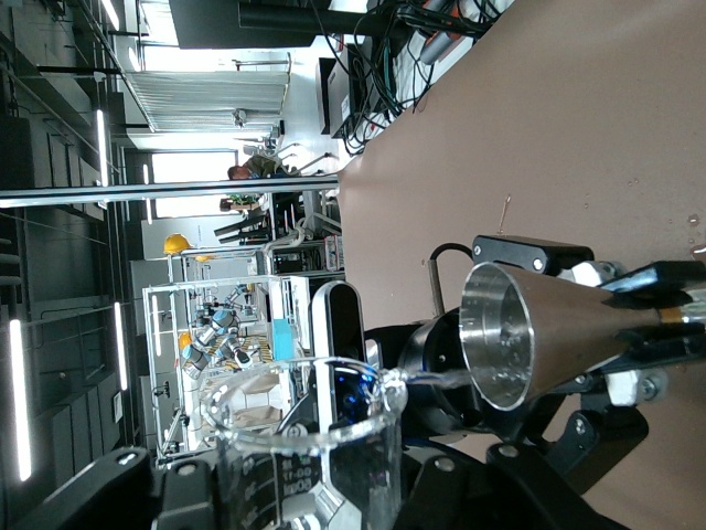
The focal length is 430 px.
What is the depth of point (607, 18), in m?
0.406
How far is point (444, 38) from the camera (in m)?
0.667
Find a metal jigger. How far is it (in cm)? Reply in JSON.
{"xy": [535, 330], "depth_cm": 13.5}
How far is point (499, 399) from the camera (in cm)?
14.6
